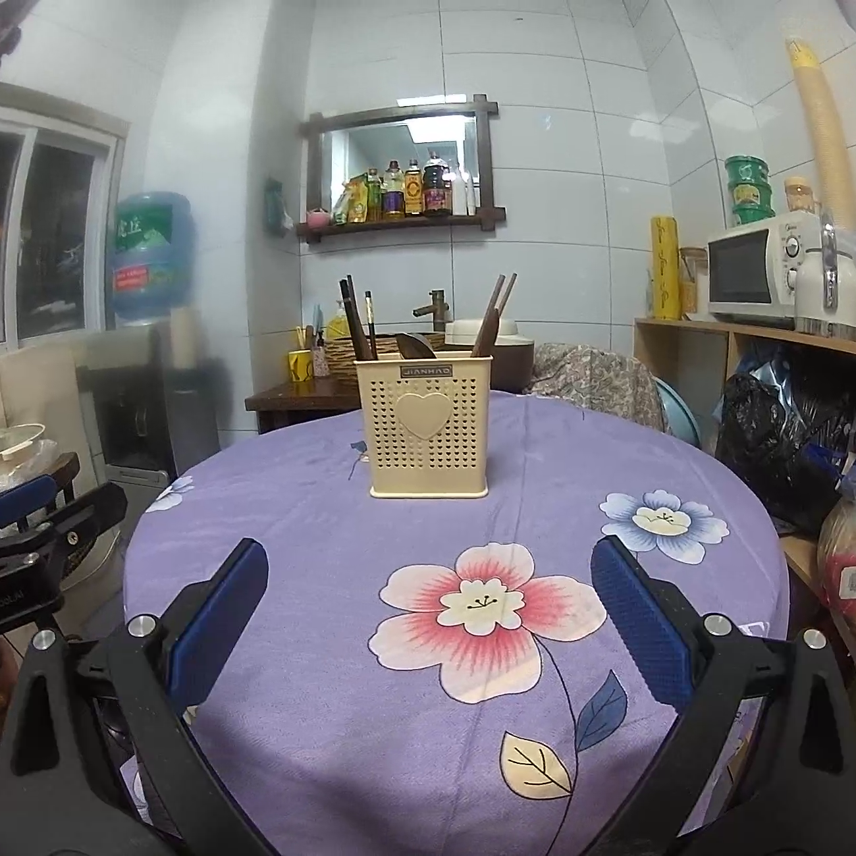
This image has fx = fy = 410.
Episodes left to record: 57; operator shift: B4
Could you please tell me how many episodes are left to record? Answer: 57 episodes
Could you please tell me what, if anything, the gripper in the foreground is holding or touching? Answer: Nothing; its jaws are open and empty.
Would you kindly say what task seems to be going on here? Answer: The gripper seems to be facing a holder of utensils on a table, perhaps to take something out or put something in, though the exact task isn't clear.
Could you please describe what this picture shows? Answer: An open gripper with blue pads faces a table covered in a purple floral cloth, with a cream holder of utensils on it, in a tiled room with a mirror, a microwave and a large blue water bottle.
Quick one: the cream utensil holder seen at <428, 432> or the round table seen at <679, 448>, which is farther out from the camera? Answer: The round table
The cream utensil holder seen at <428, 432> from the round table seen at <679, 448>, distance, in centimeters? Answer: 39.7 cm
